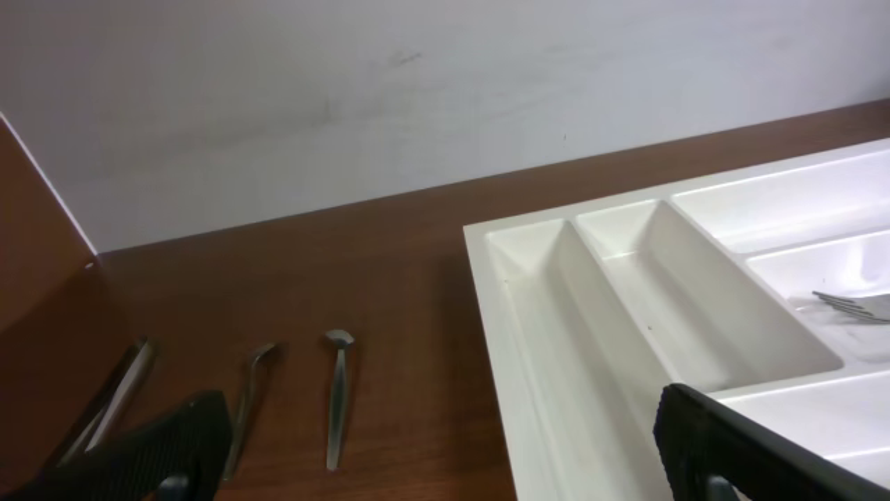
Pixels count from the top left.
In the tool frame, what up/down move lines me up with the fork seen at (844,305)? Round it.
In the tool frame, the vertical correction needed to align with the fork seen at (844,305) is 0.10 m down.
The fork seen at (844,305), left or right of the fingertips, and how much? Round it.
From here, 0.28 m right.
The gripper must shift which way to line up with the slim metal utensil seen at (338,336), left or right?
Hmm, left.
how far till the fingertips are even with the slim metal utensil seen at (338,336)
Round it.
0.25 m ahead.
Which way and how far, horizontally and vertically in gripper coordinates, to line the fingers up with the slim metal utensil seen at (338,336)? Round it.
It's 0.09 m left and 0.17 m down in the gripper's frame.
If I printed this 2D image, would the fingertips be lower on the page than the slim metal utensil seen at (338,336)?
Yes.
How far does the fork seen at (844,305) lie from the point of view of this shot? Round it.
Approximately 0.31 m.
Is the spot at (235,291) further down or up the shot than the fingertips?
In the shot, the spot at (235,291) appears further up.
